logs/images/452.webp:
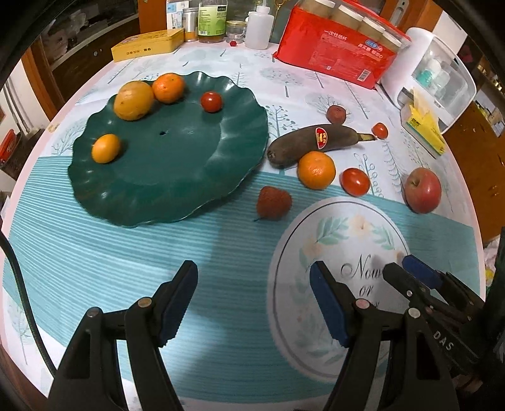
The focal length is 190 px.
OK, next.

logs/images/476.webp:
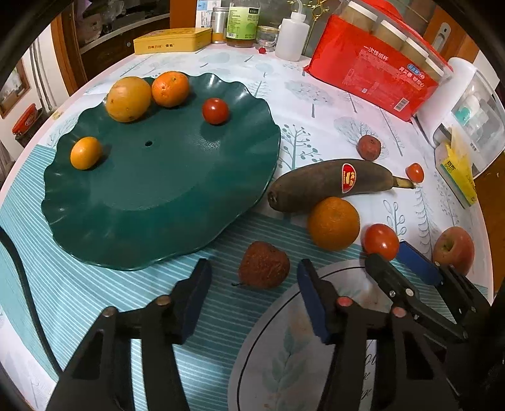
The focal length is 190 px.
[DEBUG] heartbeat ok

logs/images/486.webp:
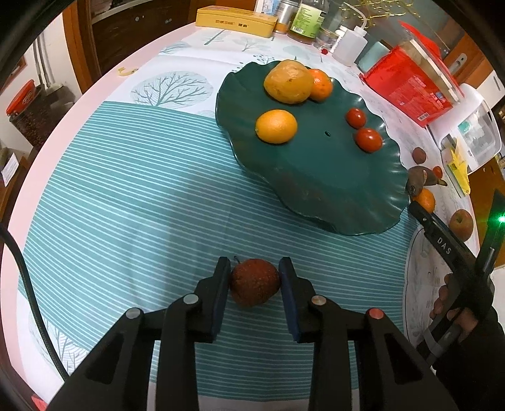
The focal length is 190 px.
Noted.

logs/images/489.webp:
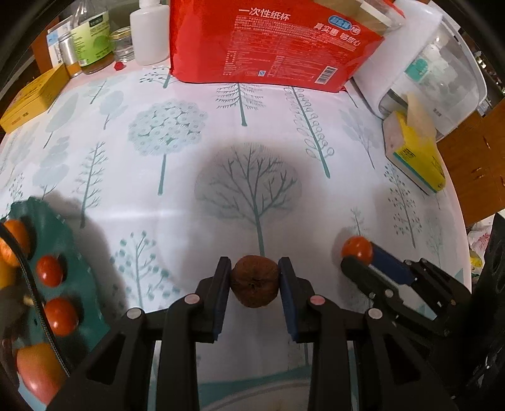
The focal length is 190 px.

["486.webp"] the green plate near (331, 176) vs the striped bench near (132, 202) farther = The green plate.
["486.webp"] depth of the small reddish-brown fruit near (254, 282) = 4.0 inches.
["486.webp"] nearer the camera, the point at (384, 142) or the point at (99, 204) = The point at (99, 204).
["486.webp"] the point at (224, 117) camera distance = 5.7 inches.
